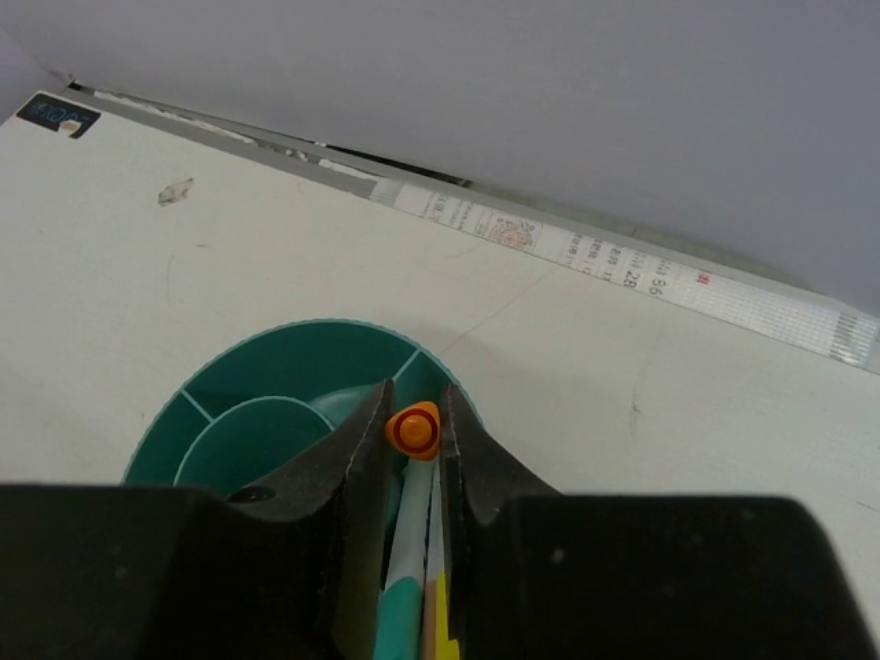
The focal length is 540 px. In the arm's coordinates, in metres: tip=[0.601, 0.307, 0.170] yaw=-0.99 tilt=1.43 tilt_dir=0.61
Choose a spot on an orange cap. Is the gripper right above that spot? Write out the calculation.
Orange cap: pixel (414, 429)
Going straight down, the gripper lands at: (487, 512)
Error right in the image ≈ 0.005 m (measured parallel to the ground, though from here the point appears left of the landing spot)
Error up in the image ≈ -0.019 m (measured parallel to the ground, though from here the point appears above the landing spot)
Image right, in the arm's axes = (cos(yaw), sin(yaw)) = (cos(-0.99), sin(-0.99)) = (0.549, -0.836)
Image up, in the arm's axes = (-sin(yaw), cos(yaw)) = (0.836, 0.549)
Move = error right × image right + error up × image up = 0.005 × (0.549, -0.836) + (-0.019) × (0.836, 0.549) = (-0.013, -0.015) m
New position = tip + move = (0.601, 0.307) + (-0.013, -0.015) = (0.588, 0.292) m
Distance to move = √((-0.013)² + (-0.015)²) = 0.01985 m
Lined up (within 0.02 m)? 0.01985 < 0.02, so yes
